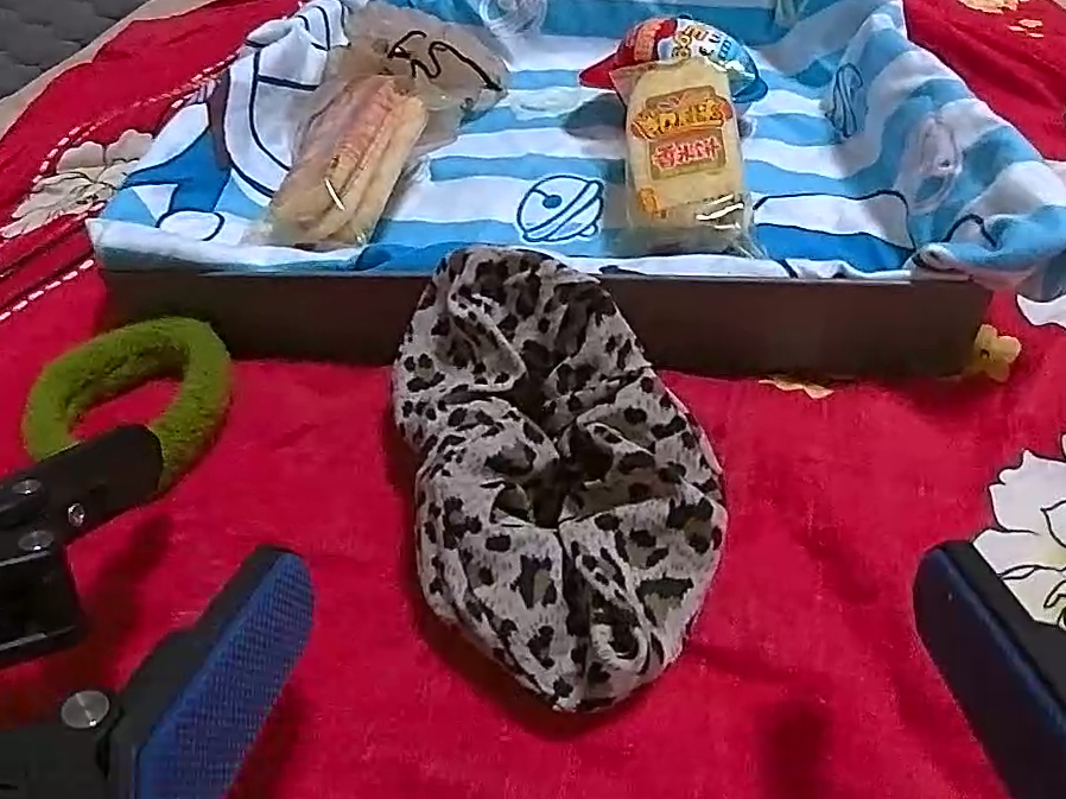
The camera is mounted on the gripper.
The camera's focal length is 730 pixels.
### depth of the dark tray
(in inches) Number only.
8.1

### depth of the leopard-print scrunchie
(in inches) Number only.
6.0

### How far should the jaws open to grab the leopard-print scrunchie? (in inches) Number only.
2.4

